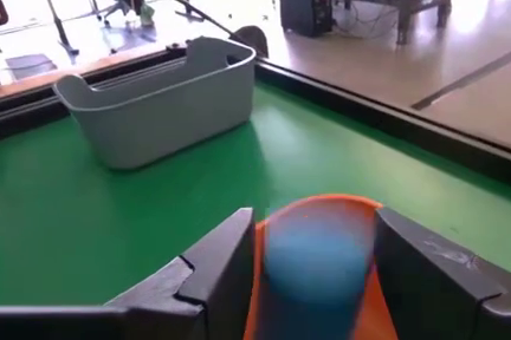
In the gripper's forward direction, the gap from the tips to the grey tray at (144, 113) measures 6.9 in.
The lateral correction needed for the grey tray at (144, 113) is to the left.
